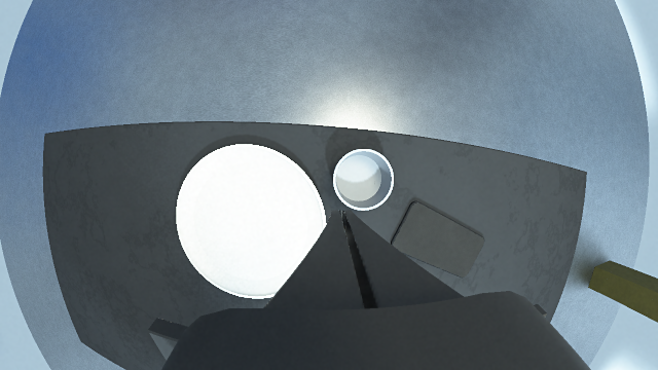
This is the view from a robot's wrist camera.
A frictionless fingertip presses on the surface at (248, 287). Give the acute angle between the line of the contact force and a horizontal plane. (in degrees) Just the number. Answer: 64
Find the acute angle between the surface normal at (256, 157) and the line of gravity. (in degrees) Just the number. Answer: 24
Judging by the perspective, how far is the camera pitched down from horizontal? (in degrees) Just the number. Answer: 85
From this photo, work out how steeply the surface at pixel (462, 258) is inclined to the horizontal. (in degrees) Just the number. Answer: 0
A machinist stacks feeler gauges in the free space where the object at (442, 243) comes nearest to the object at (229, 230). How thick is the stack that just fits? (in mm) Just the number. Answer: 94
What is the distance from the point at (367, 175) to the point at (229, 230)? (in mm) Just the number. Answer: 206
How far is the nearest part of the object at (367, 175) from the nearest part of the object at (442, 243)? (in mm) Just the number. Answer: 47
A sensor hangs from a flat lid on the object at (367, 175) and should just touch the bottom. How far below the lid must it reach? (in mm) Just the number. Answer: 36
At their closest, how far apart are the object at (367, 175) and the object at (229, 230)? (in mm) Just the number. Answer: 21
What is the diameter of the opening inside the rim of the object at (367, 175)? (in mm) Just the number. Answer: 68
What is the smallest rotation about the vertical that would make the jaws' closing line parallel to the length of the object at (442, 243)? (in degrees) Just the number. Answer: 26
